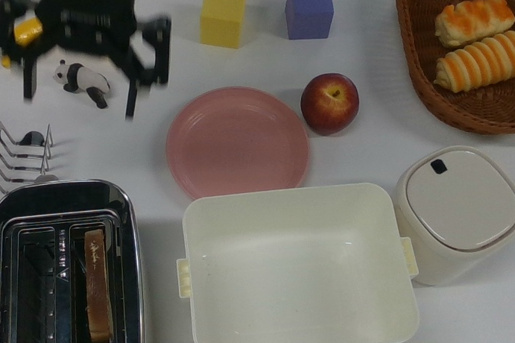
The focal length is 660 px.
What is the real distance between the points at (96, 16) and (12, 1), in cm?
7.7
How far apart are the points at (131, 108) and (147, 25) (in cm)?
8.4
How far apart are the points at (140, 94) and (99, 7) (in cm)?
10.7
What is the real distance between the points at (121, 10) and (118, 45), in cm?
4.3
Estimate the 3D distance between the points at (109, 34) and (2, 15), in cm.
8.7
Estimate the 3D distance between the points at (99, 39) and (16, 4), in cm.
7.2
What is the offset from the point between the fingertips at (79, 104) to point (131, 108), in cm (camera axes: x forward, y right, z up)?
-1.1, 5.0, -0.5
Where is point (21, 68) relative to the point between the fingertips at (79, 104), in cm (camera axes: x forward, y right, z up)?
-3.4, -4.4, 2.7
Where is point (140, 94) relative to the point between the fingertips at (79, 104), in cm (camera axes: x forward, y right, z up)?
-1.7, 5.9, 0.7
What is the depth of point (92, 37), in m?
0.558
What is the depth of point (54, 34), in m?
0.550
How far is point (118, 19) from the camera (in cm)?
54.6
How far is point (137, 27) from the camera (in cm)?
55.9
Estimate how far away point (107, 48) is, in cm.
55.8
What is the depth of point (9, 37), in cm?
55.8
